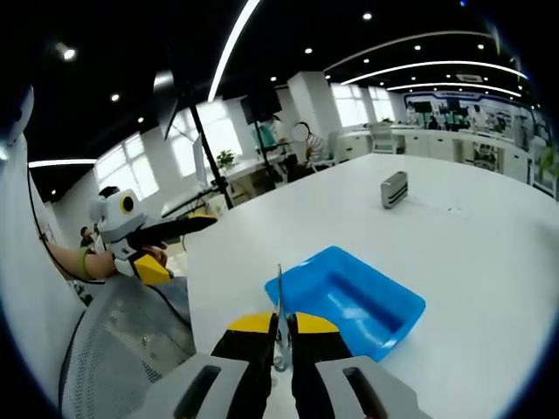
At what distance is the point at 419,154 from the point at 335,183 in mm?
2211

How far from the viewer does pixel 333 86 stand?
420.7 centimetres

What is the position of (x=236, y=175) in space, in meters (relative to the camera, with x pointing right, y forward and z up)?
(-0.535, 2.070, 0.575)

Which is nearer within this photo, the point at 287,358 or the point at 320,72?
the point at 287,358

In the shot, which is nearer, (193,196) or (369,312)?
(369,312)

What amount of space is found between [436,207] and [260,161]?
2187 millimetres

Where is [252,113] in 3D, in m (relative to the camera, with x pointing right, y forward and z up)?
(-0.297, 1.632, 1.140)

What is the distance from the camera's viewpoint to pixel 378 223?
0.368 meters

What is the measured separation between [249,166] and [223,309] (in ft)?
7.115

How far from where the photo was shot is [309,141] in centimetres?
203.9

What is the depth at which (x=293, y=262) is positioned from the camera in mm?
347

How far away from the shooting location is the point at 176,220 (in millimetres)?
257

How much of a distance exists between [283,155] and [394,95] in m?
6.614

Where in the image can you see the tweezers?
[279, 292]

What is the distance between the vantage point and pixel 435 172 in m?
0.525

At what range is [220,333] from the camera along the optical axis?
232mm

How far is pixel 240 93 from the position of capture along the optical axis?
11.978ft

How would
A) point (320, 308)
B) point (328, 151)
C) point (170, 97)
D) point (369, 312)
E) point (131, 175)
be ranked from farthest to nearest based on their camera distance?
point (131, 175), point (328, 151), point (170, 97), point (320, 308), point (369, 312)
